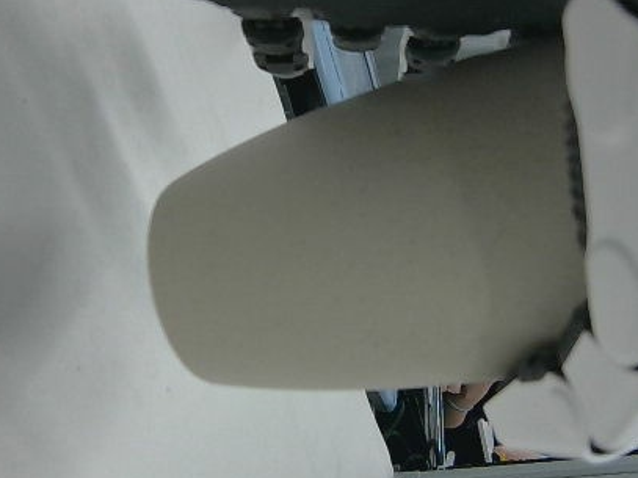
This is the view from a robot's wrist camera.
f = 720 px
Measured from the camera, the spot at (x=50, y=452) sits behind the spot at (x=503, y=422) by 103 mm.
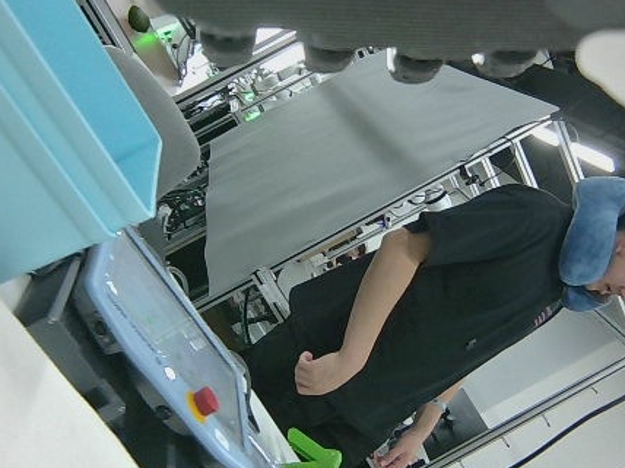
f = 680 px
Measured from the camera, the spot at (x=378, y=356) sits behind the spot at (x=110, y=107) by 825 mm.
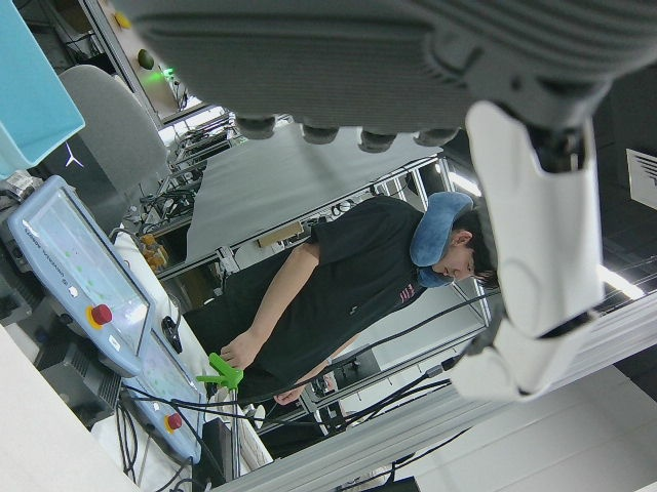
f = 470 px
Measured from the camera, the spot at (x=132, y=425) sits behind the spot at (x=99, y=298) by 121 mm.
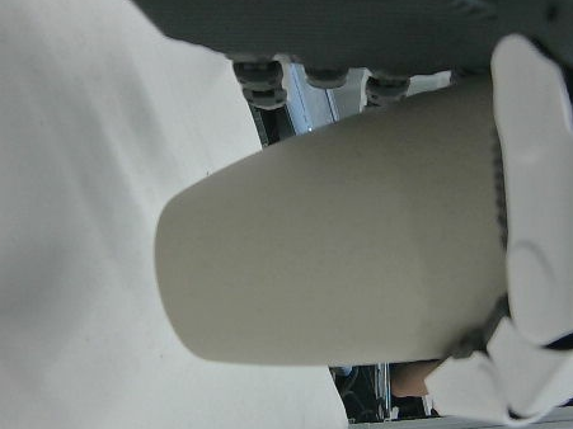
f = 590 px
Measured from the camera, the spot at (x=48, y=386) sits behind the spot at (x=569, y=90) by 144 mm.
